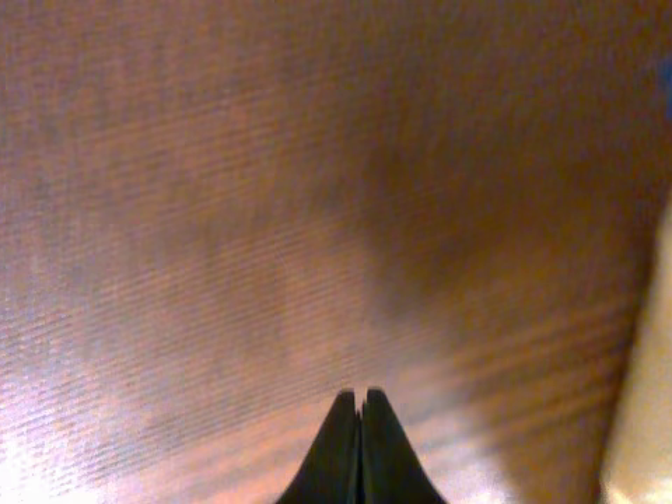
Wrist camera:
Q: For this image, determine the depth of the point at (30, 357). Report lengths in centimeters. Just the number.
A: 10
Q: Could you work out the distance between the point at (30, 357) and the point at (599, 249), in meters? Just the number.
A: 0.14
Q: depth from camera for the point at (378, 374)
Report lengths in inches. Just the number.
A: 5
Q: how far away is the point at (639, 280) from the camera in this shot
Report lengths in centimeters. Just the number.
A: 13
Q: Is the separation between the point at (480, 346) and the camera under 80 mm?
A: No
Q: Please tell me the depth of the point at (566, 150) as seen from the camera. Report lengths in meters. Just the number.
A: 0.11
